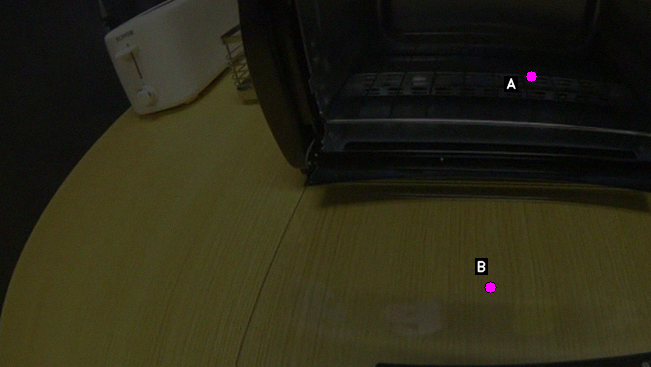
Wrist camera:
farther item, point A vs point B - point A
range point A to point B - 0.199 m
